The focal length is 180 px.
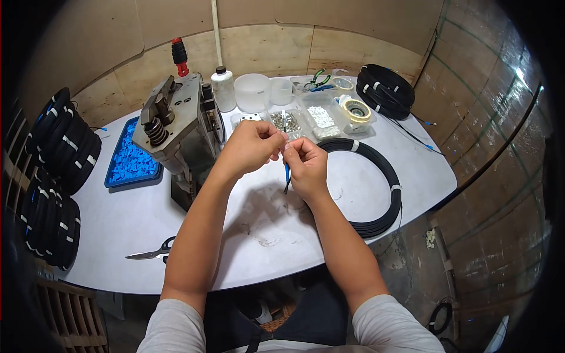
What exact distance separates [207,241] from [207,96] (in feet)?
1.106

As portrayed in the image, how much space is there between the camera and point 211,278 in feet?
0.929

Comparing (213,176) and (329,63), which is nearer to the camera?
(213,176)

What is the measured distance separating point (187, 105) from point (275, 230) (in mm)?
318

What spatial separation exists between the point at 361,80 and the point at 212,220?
0.770 meters

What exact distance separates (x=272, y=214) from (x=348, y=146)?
30.5cm

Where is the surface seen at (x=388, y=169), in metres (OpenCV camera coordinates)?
(0.317, -0.027, 0.470)

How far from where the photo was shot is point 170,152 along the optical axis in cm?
24.1

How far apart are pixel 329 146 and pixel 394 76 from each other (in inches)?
24.62

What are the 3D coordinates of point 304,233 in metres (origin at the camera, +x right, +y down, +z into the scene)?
(0.054, 0.125, 0.392)

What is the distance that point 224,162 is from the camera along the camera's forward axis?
0.806ft

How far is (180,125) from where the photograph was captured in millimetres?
248

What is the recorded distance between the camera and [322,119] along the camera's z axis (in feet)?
1.889

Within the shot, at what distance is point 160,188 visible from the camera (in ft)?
1.414

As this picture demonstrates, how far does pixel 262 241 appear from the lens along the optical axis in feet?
1.236

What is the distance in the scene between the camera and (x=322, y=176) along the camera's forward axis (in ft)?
1.041

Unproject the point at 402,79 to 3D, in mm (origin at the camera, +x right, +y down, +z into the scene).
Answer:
(598, -487, 646)

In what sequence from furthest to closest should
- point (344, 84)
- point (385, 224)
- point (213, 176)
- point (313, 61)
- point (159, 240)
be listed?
point (313, 61)
point (344, 84)
point (385, 224)
point (159, 240)
point (213, 176)

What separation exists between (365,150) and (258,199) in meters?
0.349

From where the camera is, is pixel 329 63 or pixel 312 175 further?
pixel 329 63

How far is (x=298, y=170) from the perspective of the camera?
0.291m

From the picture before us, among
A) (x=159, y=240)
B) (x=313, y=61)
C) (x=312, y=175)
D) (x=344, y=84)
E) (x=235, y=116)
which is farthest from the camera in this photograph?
(x=313, y=61)

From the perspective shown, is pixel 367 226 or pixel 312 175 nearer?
pixel 312 175
